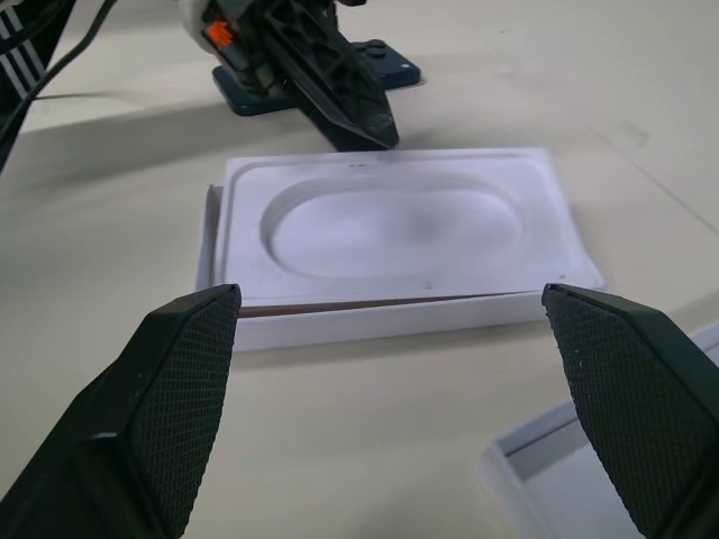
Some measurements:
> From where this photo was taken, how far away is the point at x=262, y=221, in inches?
8.7 in
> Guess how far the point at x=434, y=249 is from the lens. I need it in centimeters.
22.6 cm
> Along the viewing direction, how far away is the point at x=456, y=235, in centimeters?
23.3 cm
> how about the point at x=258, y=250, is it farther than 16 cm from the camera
yes
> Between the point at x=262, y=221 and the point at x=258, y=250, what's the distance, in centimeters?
1.8 cm
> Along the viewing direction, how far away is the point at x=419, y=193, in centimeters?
25.0 cm
